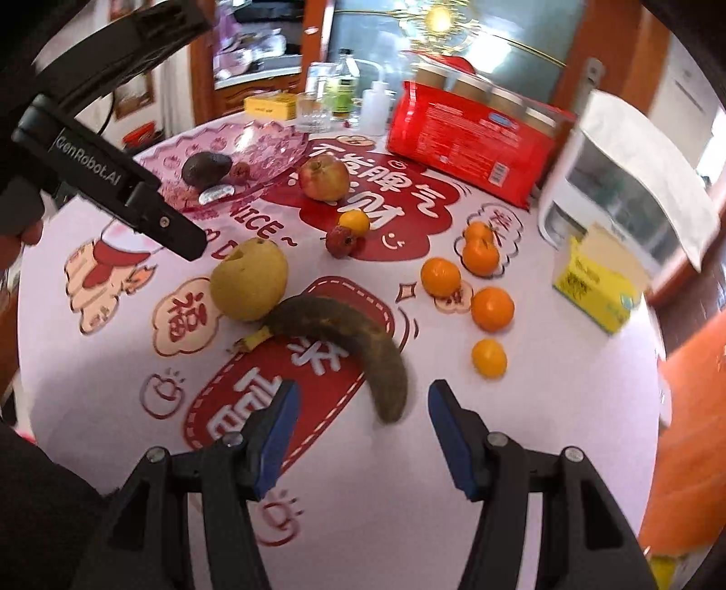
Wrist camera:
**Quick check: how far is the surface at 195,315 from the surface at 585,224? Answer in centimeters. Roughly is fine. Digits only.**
52

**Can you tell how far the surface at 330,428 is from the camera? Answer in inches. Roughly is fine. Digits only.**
8

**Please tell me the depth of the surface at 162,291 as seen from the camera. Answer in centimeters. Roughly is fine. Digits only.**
23

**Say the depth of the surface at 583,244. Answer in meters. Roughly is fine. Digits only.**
0.30

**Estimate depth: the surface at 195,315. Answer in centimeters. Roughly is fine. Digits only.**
23

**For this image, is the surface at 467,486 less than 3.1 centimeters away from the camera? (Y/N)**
N

